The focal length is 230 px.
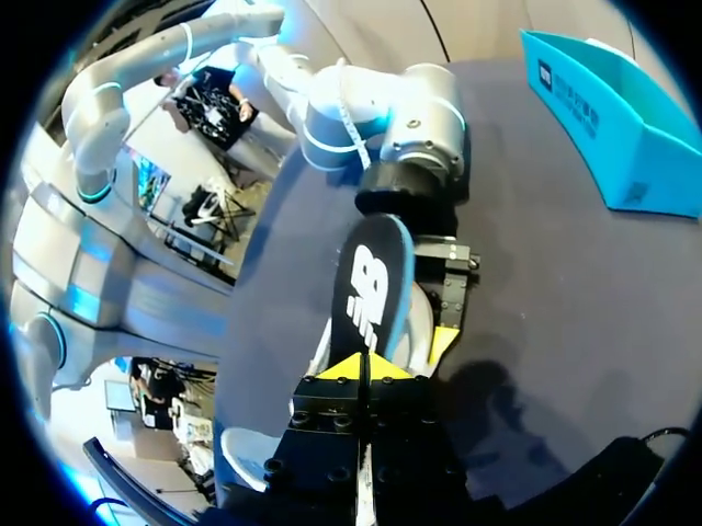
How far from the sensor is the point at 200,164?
2100 mm

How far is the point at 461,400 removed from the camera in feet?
0.608

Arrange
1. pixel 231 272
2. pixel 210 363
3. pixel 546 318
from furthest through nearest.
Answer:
1. pixel 231 272
2. pixel 210 363
3. pixel 546 318

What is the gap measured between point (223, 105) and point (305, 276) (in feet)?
5.441

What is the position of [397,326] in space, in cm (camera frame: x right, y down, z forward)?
(1.5, 2.7, 10.8)

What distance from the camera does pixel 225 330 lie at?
38.7cm

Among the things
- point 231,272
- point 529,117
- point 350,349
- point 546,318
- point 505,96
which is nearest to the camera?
point 350,349

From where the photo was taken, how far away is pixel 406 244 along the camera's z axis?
0.106 meters

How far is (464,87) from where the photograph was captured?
1.196 feet

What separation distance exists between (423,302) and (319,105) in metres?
0.245

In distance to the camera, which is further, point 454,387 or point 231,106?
point 231,106

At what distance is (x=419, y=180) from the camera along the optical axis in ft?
0.506

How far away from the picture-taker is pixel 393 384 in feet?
0.282

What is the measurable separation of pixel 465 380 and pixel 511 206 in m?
0.206

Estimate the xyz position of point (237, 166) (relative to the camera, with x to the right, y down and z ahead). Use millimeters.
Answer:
(-1663, -1340, 2434)

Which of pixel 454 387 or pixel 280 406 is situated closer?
pixel 454 387

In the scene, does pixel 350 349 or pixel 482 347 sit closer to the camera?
pixel 350 349

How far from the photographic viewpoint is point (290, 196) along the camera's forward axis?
1.475 feet

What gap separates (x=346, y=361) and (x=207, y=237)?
110.62 inches

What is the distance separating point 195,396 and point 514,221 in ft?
8.567

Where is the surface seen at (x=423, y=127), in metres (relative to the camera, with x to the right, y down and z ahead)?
(0.059, -0.146, 0.200)

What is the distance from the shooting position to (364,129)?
260 millimetres

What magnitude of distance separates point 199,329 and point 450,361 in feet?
2.310
